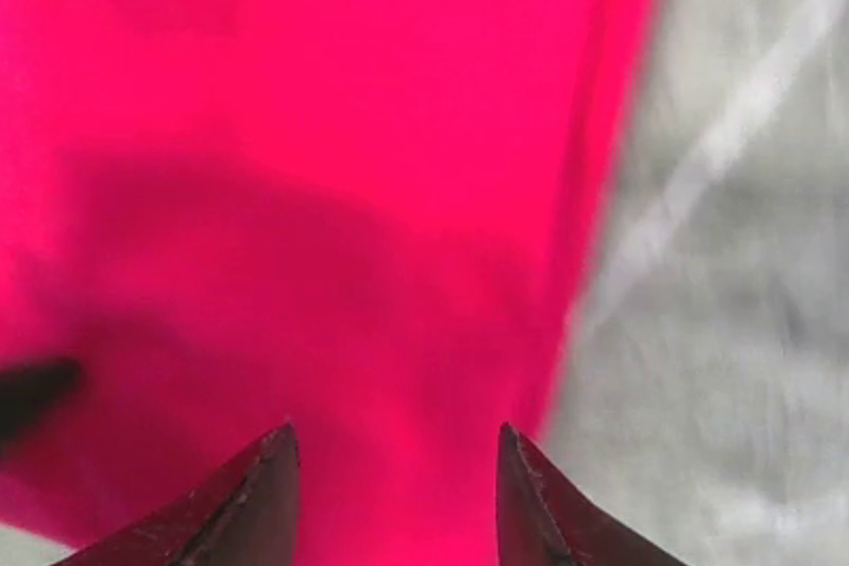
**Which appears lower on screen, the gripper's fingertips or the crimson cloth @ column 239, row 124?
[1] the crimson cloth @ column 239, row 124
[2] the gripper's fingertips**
2

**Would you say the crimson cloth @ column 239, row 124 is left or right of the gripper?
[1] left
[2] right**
1

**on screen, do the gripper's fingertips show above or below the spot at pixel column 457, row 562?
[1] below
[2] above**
2

